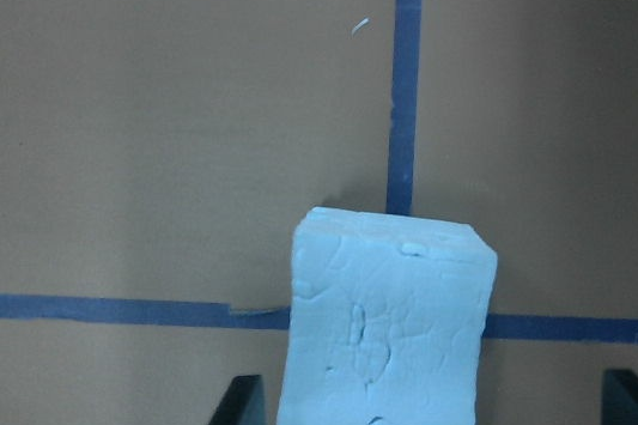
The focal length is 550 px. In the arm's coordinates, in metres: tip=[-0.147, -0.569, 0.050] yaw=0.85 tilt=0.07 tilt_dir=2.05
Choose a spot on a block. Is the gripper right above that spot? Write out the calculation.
Block: at (392, 290)
Where the gripper would land: (429, 384)
Error right in the picture: about -0.010 m
Error up in the picture: about 0.028 m
Picture right, in the arm's axes = (cos(yaw), sin(yaw)) = (cos(0.85), sin(0.85)) = (0.660, 0.751)
Picture up, in the arm's axes = (-sin(yaw), cos(yaw)) = (-0.751, 0.660)
Move = error right * picture right + error up * picture up = -0.010 * (0.660, 0.751) + 0.028 * (-0.751, 0.660) = (-0.028, 0.011) m
Goal = tip + move = (-0.147, -0.569) + (-0.028, 0.011) = (-0.175, -0.558) m
Length of the move = sqrt((-0.028)^2 + 0.011^2) = 0.030 m
Lined up (within 0.02 m)? 0.030 >= 0.02, so no
